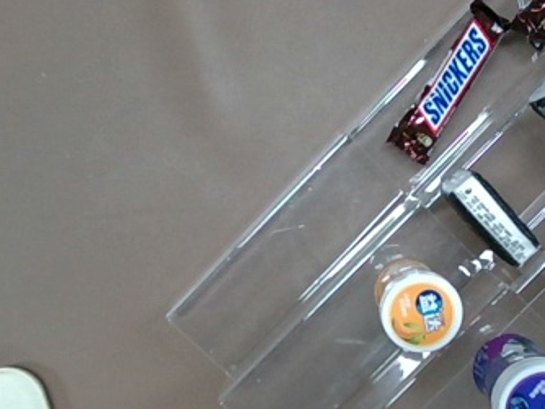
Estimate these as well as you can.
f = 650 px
The estimated depth of pixel (82, 307) from the camera is 60.0 centimeters.
Pixel (191, 343) has a depth from the camera of 59.2 centimeters.
Relative to the camera, pixel (178, 400) sits at a depth of 59.6 centimeters.
The depth of pixel (346, 373) is 57.0 centimeters.
The camera sees pixel (160, 88) at a depth of 58.9 centimeters.
